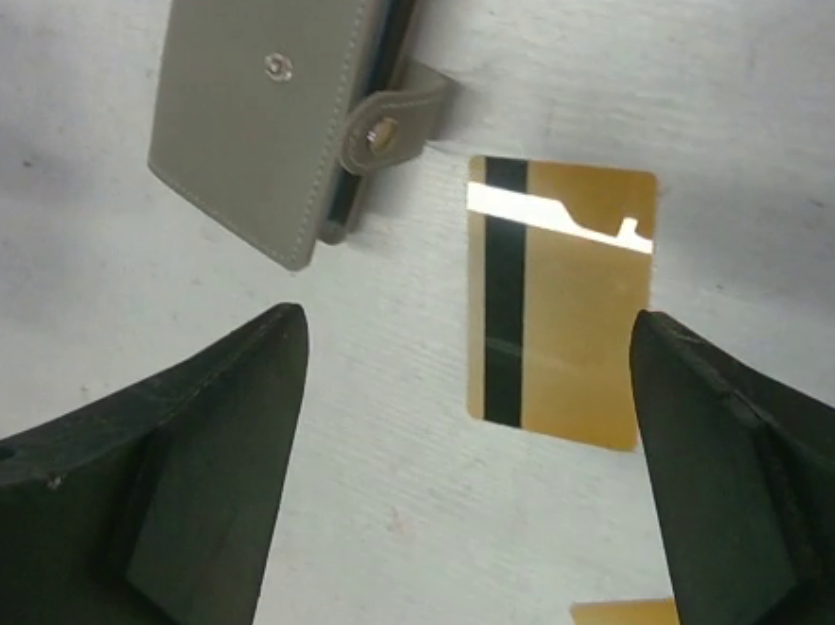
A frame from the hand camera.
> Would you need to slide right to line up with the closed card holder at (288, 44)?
No
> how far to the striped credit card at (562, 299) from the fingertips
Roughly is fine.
About 70 millimetres from the striped credit card at (562, 299).
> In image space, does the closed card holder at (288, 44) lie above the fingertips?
Yes.
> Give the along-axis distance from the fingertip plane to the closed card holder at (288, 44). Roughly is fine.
82 millimetres in the pointing direction.
